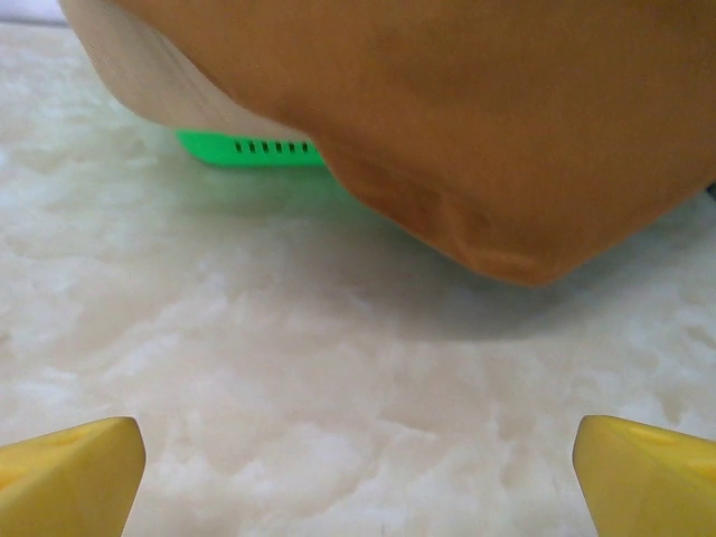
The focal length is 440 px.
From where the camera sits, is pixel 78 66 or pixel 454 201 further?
pixel 78 66

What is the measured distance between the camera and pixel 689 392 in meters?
0.178

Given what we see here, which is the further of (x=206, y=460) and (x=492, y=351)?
(x=492, y=351)

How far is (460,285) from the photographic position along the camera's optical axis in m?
0.210

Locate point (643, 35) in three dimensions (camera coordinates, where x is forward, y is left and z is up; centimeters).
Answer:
(13.8, -9.0, 7.5)

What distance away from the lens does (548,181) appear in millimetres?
140

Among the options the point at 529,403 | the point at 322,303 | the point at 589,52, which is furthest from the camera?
the point at 322,303

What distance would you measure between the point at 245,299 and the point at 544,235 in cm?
12.4

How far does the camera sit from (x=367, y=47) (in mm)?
120

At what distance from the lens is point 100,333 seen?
176mm

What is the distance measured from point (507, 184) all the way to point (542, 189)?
0.043 feet

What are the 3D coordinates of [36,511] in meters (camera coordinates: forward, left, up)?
(0.064, 0.047, -0.035)

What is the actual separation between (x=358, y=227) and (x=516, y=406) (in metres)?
0.116

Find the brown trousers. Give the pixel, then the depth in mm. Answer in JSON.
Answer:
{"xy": [470, 112], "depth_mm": 127}

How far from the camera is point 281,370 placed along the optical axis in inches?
6.74

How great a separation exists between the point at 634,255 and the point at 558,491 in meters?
0.146

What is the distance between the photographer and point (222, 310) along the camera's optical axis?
0.620ft

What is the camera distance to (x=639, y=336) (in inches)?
7.73
